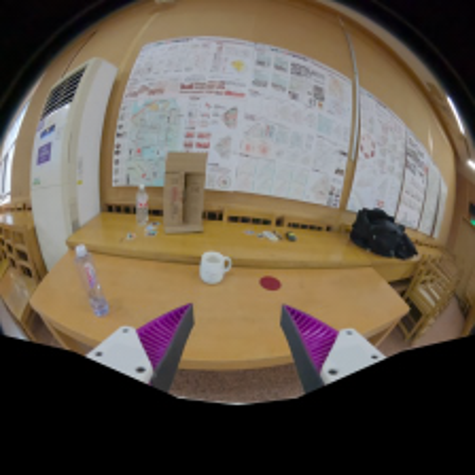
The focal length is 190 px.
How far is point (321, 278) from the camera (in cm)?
80.9
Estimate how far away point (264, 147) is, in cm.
106.1
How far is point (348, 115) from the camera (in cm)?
98.8
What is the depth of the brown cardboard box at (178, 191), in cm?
101.8
